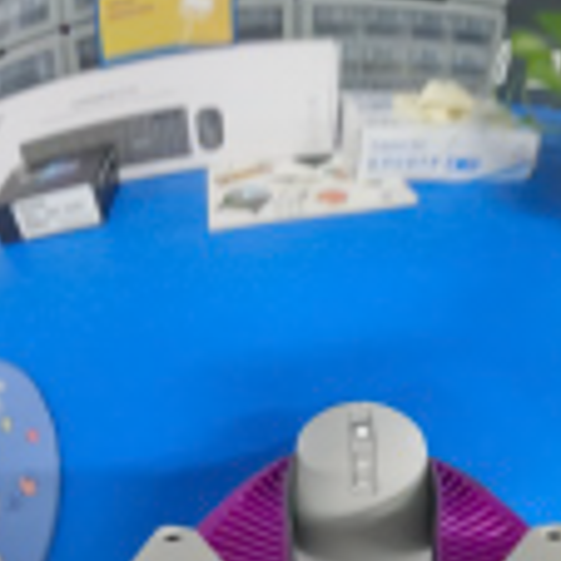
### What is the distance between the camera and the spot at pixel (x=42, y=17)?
393 millimetres

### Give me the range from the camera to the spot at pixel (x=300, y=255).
368 millimetres

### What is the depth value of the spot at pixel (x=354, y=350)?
287 millimetres

